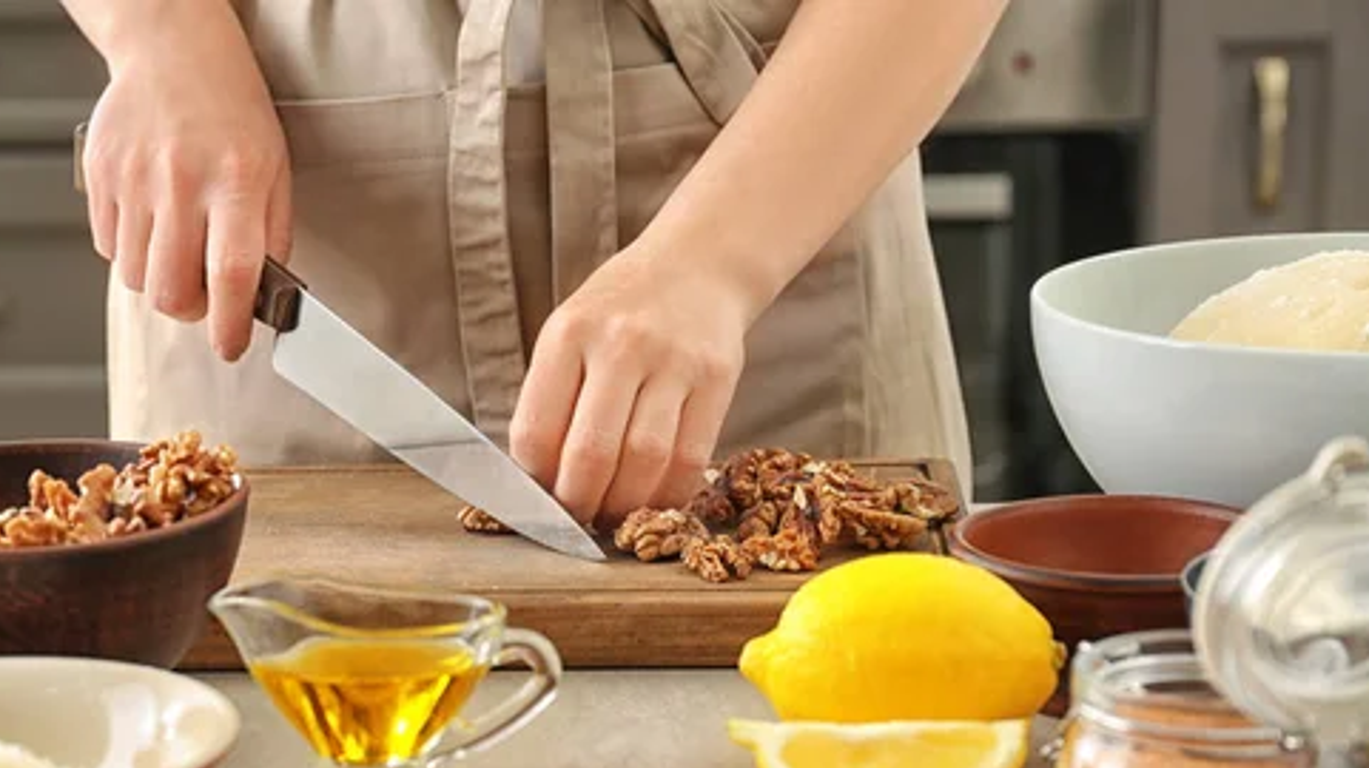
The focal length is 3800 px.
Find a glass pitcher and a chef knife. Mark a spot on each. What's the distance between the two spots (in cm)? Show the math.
Glass pitcher: at (382, 684), depth ≈ 126.8 cm
Chef knife: at (399, 411), depth ≈ 157.7 cm
Difference in the image plane ≈ 10.4 cm
Depth difference = 157.7 − 126.8 = 30.9 cm
Distance = √(difference in the image plane² + depth difference²) = √(10.4² + 30.9²) = 32.6 cm
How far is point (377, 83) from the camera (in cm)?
171.7
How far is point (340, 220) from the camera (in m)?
1.724
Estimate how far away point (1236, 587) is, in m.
1.161
